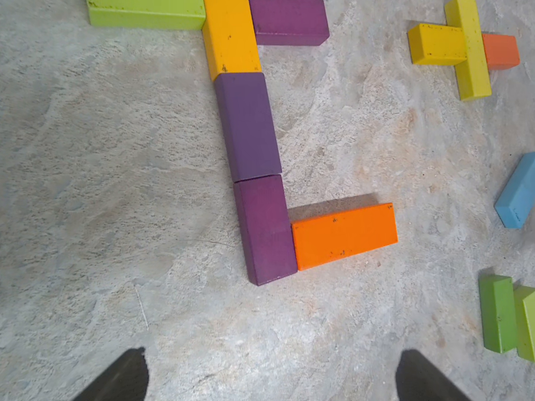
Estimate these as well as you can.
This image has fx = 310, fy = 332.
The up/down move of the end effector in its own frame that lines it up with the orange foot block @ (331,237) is 1.2 inches down.
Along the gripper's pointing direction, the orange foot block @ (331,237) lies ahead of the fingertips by 4.0 inches.
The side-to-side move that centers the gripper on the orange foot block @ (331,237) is 1.4 inches to the right.
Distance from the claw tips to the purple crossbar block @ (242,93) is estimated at 5.3 inches.
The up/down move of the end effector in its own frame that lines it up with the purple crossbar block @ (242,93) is 2.0 inches up.
